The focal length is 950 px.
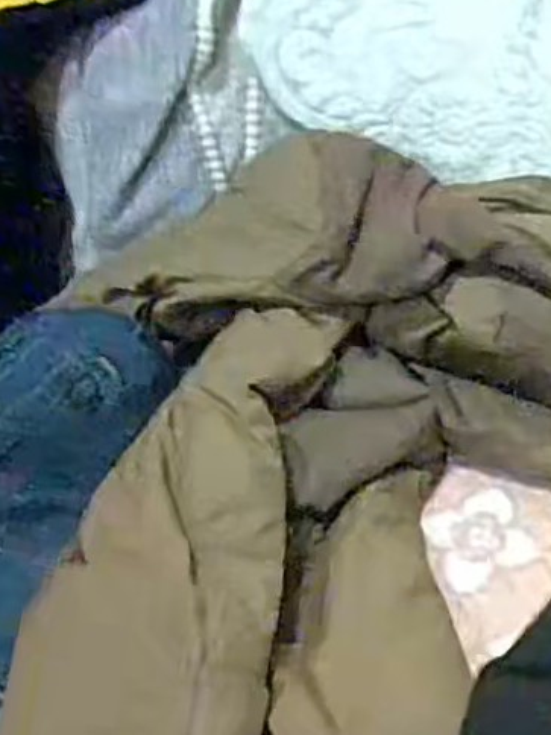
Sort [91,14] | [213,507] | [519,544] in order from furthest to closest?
[91,14] → [519,544] → [213,507]

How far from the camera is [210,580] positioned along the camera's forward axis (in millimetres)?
534

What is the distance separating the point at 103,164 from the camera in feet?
2.94

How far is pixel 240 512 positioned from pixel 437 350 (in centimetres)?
20.9

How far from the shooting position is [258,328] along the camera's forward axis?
0.66 metres

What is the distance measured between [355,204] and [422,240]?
5.3cm

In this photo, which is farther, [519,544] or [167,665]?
[519,544]

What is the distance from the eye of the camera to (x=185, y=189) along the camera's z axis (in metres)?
0.86

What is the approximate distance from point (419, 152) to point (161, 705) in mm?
462

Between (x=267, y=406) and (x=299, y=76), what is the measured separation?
307 millimetres

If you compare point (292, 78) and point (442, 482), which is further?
point (292, 78)

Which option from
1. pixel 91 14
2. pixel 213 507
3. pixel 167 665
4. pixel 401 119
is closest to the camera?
pixel 167 665

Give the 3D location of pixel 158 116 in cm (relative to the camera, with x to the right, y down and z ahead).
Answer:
(-10.1, -21.7, 86.9)

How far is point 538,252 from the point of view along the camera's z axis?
65.7cm

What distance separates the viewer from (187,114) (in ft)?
2.77

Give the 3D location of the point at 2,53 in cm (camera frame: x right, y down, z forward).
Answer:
(-24.0, -27.4, 89.3)

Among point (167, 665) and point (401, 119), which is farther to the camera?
point (401, 119)

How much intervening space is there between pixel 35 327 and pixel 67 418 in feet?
0.40

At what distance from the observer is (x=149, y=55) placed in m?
0.86

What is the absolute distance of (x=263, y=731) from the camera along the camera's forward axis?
19.75 inches

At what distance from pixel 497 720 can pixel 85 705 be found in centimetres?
21.6

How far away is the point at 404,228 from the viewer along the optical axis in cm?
67.2

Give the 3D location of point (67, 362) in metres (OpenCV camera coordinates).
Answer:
(-0.144, -0.002, 0.674)
